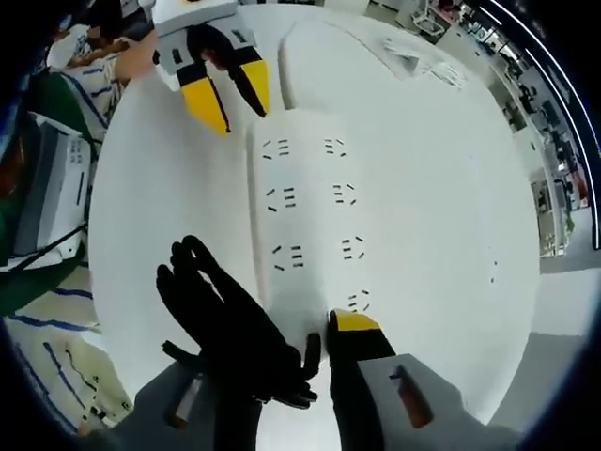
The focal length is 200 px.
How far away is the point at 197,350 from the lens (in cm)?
15.0

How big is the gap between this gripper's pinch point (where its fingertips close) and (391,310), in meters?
0.12

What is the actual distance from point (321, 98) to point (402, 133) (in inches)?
4.74

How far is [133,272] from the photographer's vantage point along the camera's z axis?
149 millimetres

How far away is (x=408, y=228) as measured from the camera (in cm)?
20.5

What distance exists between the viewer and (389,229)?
0.658 ft

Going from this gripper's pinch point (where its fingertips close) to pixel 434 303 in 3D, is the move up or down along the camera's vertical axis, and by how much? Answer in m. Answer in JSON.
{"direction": "down", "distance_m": 0.047}

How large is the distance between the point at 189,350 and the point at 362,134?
309 millimetres

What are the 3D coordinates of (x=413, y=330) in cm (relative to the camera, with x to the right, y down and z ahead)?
(14.2, 13.1, 18.9)

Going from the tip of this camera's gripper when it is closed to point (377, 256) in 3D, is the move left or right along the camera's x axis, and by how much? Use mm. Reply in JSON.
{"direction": "right", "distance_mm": 70}

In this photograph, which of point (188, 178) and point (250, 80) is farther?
point (188, 178)

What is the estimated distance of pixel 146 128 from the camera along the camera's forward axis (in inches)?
6.82

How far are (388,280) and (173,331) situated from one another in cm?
23.1

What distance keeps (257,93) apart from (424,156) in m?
0.23

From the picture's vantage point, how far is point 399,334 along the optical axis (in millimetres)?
185

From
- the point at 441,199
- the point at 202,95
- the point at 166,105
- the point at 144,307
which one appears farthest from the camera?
the point at 441,199

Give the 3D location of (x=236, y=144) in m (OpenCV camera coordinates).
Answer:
(-0.065, -0.083, 0.188)

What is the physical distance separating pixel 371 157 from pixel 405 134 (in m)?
0.08

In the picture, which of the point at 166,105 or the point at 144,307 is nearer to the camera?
the point at 144,307

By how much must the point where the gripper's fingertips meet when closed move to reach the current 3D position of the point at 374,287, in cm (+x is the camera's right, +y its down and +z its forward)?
(6.7, 1.1, 6.0)

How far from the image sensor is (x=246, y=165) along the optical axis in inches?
7.32

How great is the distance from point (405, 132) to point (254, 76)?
21.3cm

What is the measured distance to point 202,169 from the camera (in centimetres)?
17.8

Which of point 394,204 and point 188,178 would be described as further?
point 394,204

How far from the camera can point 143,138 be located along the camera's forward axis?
0.17 meters

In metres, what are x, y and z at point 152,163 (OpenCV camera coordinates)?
(-0.163, -0.068, 0.169)

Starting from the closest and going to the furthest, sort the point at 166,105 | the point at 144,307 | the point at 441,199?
1. the point at 144,307
2. the point at 166,105
3. the point at 441,199
